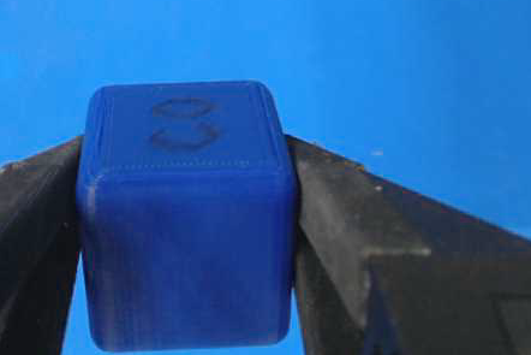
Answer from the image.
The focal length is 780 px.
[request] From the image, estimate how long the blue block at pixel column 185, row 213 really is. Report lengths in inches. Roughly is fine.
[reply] About 2 inches.
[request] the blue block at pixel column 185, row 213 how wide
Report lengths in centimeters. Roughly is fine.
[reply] About 3 centimeters.
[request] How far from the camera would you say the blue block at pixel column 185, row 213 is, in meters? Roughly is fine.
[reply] About 0.12 meters.
